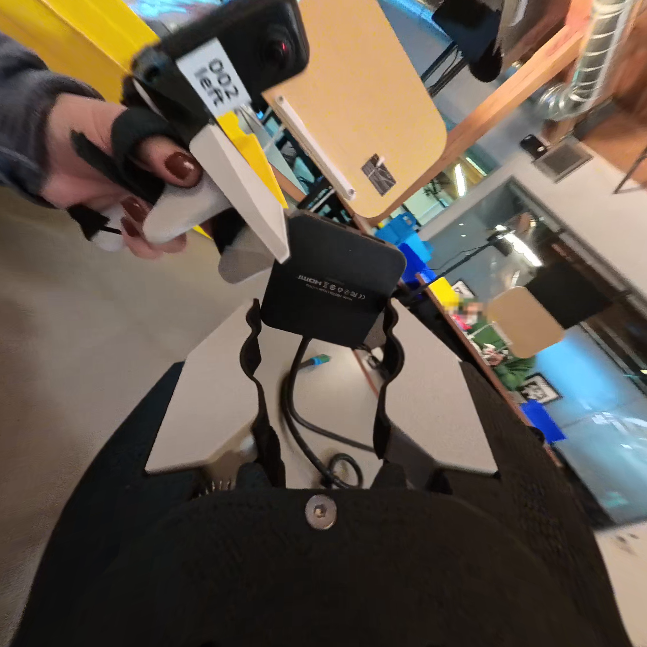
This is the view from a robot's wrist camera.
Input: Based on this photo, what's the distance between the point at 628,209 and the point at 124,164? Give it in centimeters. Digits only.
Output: 443.3
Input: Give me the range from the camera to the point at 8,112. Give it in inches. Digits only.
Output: 5.4
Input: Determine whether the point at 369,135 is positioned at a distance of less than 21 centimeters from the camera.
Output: No.
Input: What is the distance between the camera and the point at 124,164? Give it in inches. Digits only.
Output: 4.9
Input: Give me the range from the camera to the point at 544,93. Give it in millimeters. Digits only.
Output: 2555
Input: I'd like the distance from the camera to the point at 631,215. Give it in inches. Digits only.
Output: 111.9
